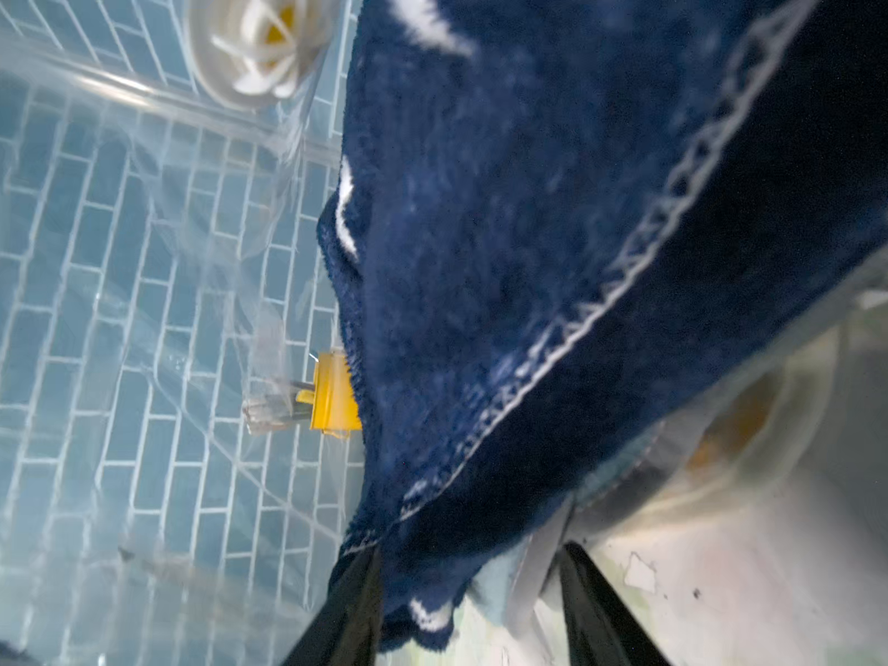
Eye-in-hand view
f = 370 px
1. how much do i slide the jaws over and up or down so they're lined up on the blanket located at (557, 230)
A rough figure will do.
You point straight at the blanket located at (557, 230) after moving 1 cm right and 8 cm up.
